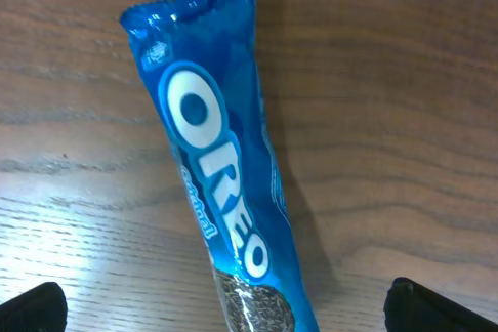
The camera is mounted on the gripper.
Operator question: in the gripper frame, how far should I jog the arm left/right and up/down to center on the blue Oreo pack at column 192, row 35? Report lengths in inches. 0.5 in left, 2.7 in up.
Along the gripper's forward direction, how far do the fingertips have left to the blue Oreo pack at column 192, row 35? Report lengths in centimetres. 6.2 cm.
